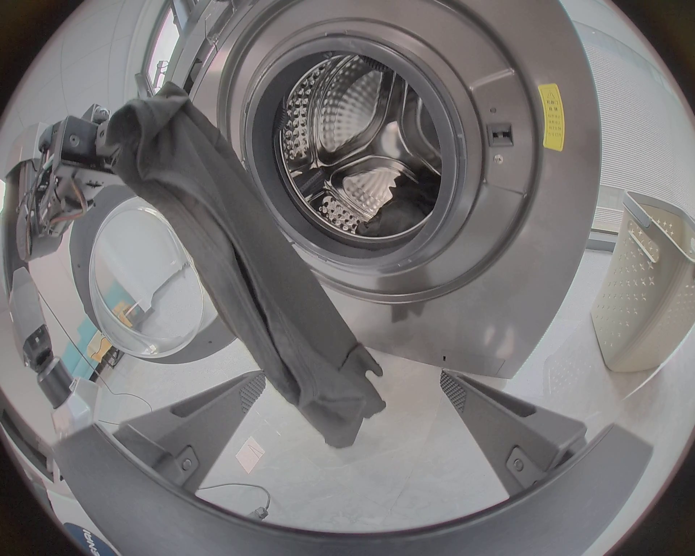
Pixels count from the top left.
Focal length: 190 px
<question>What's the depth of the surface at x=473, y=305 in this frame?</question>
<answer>The surface at x=473, y=305 has a depth from the camera of 23.6 cm.</answer>
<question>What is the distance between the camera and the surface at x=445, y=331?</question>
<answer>The z-distance from the camera to the surface at x=445, y=331 is 30.2 cm.</answer>
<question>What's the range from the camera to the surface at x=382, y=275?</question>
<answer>Measured from the camera, the surface at x=382, y=275 is 29.7 cm away.</answer>
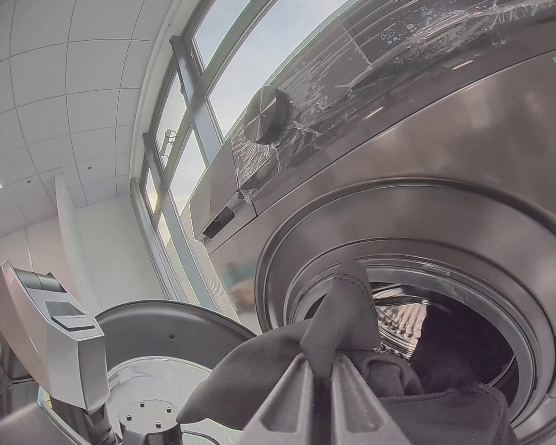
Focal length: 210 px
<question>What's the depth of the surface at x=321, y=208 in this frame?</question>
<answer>The surface at x=321, y=208 has a depth from the camera of 19.3 cm.</answer>
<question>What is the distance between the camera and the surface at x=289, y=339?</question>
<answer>The z-distance from the camera to the surface at x=289, y=339 is 8.7 cm.</answer>
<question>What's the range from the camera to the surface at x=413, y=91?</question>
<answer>Measured from the camera, the surface at x=413, y=91 is 10.9 cm away.</answer>
